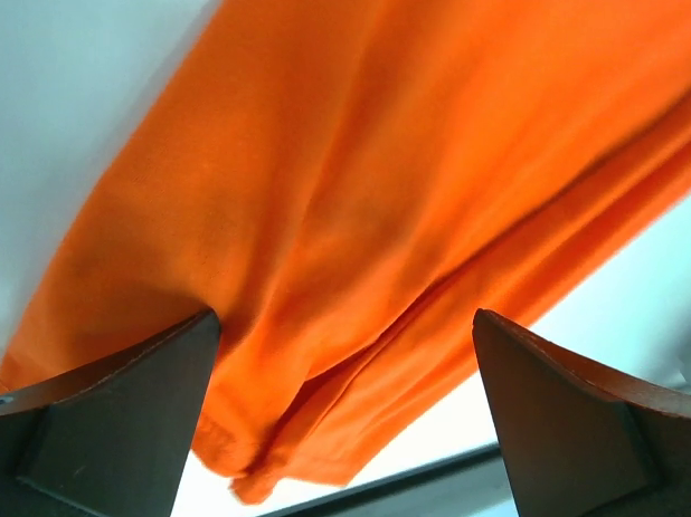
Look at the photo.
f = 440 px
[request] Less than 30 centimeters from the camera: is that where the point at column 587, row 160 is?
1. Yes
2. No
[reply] 1
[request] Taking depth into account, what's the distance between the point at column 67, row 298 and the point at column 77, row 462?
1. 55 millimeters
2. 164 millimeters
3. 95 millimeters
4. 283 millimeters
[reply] 1
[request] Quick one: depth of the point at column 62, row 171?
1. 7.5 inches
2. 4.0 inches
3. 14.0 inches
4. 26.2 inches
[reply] 2
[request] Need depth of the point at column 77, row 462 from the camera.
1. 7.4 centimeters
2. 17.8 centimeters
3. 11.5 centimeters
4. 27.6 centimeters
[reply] 1
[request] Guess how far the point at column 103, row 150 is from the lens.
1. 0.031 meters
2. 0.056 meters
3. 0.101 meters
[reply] 3
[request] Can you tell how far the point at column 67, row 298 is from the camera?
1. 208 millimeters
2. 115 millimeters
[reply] 2
